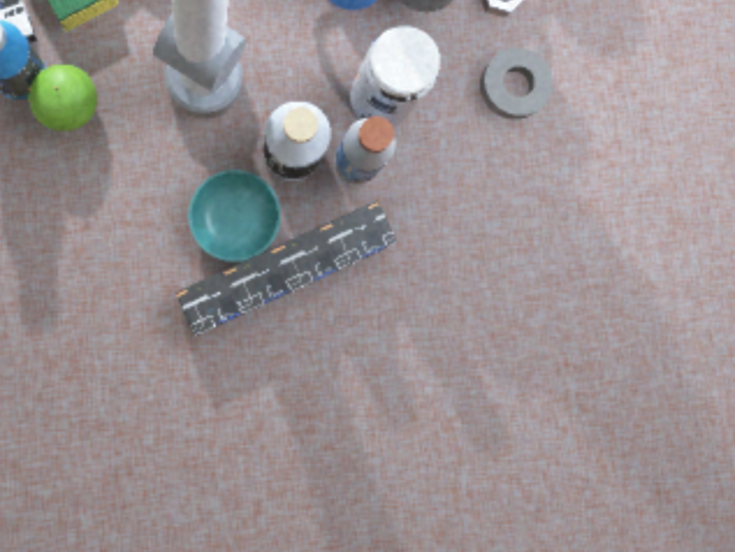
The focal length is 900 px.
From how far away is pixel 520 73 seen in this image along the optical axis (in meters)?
0.931

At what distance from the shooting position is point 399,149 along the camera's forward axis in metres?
0.908

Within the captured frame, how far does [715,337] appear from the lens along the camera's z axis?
0.942 meters

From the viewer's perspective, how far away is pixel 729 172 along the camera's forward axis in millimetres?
955

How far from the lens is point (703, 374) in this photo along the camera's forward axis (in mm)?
937

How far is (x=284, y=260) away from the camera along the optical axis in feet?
2.786

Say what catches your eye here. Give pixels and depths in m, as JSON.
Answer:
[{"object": "bottle", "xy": [3, 56], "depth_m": 0.755}]

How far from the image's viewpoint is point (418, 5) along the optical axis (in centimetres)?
90.6

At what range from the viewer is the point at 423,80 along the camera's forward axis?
77.9cm
